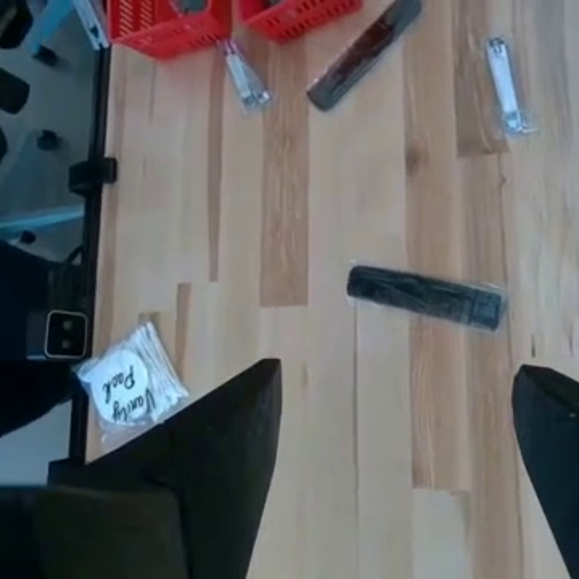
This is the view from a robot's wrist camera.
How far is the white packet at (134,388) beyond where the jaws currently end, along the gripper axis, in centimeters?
30.4 centimeters
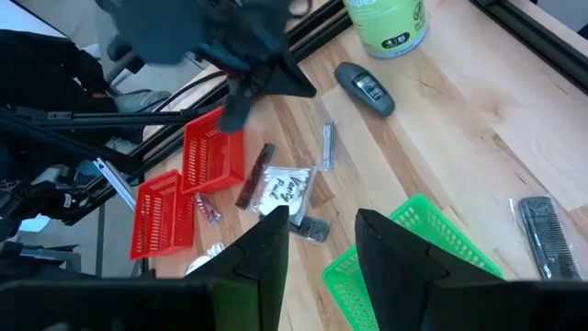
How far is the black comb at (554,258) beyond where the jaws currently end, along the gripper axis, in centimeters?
15.3 centimeters
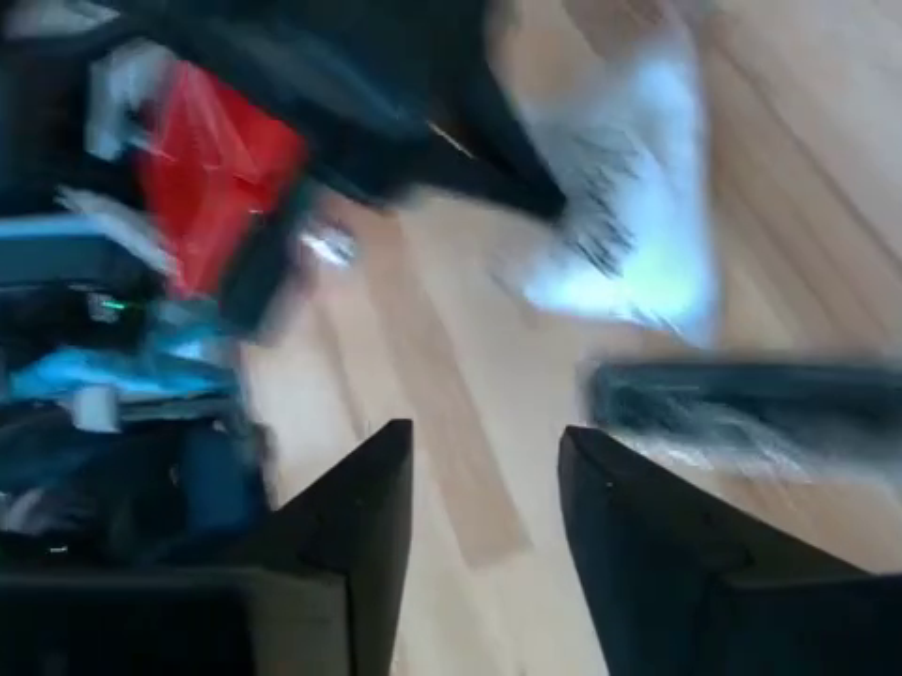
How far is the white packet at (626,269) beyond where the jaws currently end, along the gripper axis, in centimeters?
11.5 centimeters
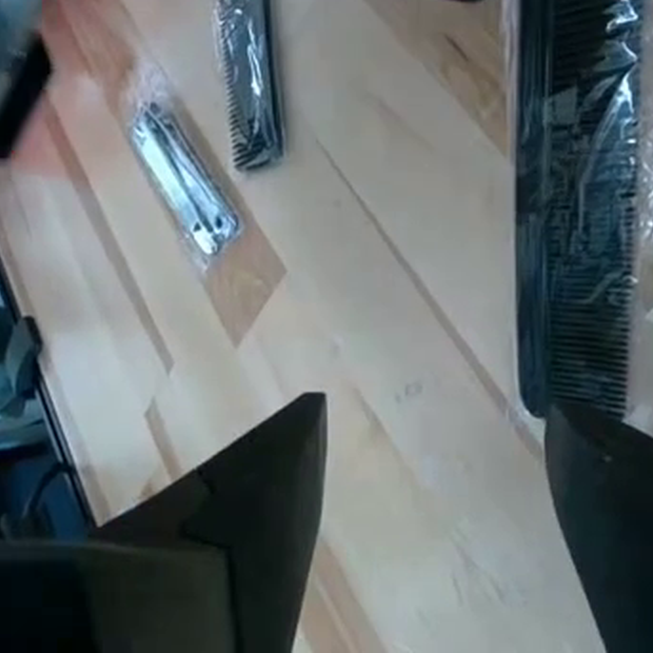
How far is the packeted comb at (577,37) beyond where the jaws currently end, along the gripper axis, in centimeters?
6.2 centimeters
